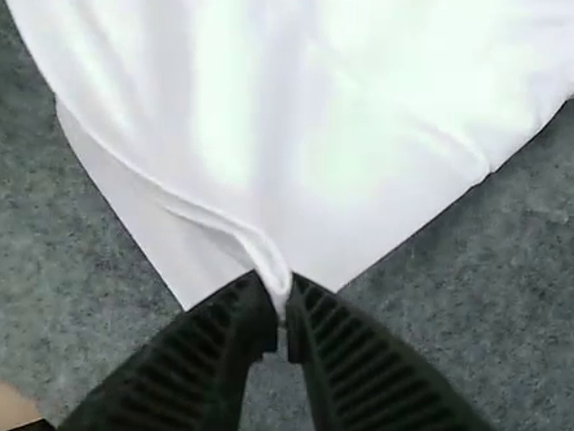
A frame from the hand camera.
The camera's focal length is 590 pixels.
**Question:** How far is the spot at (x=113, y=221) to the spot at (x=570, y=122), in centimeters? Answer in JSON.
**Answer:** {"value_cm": 17.9}

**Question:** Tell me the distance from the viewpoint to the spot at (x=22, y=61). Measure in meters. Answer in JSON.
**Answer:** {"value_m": 0.202}

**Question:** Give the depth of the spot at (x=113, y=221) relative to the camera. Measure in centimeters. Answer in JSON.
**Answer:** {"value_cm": 21.2}

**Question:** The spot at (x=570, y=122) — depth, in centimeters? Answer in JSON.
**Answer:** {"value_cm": 22.7}

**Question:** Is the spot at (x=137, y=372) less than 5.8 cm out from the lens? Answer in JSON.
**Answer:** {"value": false}

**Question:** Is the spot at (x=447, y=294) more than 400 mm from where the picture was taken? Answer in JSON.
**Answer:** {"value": false}

